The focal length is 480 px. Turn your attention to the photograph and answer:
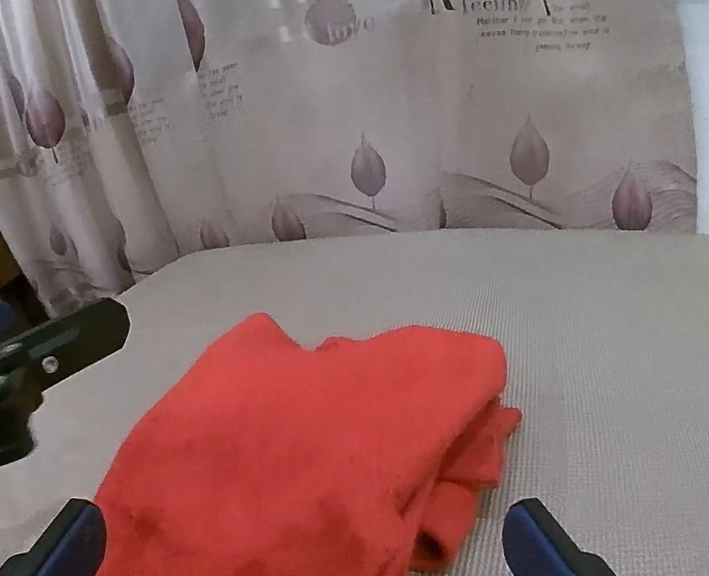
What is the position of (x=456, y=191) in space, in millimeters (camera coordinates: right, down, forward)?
(133, -127, 605)

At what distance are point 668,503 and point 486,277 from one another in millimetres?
319

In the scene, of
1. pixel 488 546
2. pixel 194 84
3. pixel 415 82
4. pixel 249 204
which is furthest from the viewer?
pixel 249 204

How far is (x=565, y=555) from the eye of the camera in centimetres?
7.7

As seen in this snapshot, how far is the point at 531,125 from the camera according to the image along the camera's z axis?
521 mm

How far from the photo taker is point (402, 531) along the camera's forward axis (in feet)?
0.535

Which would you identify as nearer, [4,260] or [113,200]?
[113,200]

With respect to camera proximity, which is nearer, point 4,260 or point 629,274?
point 629,274

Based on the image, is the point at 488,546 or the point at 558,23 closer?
the point at 488,546

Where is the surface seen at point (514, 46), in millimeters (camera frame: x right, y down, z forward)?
(185, -279, 474)

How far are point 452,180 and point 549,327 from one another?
0.282 meters

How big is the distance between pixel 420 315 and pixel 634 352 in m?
0.196

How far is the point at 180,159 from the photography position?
2.414ft

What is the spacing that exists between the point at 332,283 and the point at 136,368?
23.9 cm

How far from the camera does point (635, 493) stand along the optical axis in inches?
8.03

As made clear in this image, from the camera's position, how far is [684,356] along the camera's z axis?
0.301 metres

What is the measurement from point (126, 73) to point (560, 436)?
0.786 meters

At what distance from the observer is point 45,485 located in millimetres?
291

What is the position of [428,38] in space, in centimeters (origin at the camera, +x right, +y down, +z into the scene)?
(9.3, -30.2, 51.4)

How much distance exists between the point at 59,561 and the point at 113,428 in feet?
1.075

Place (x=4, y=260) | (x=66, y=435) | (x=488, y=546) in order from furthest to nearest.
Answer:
1. (x=4, y=260)
2. (x=66, y=435)
3. (x=488, y=546)

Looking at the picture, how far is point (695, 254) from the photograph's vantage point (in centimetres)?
45.5

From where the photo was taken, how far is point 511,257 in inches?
20.68
